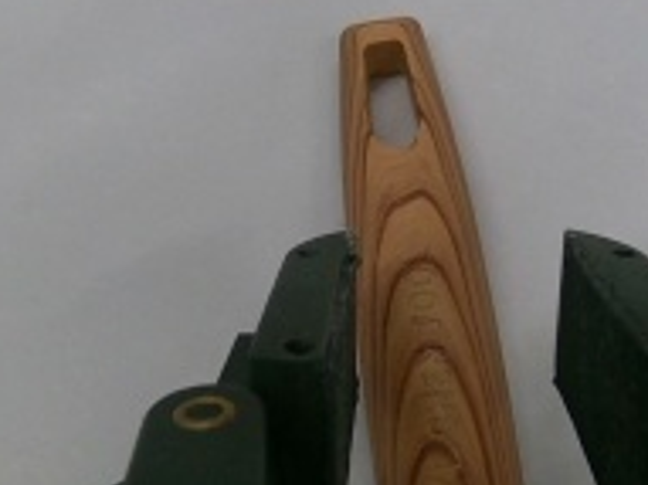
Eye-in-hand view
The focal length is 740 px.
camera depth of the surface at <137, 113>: 5.9 inches
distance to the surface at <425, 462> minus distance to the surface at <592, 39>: -1.8 inches
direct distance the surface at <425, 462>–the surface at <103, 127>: 3.7 inches
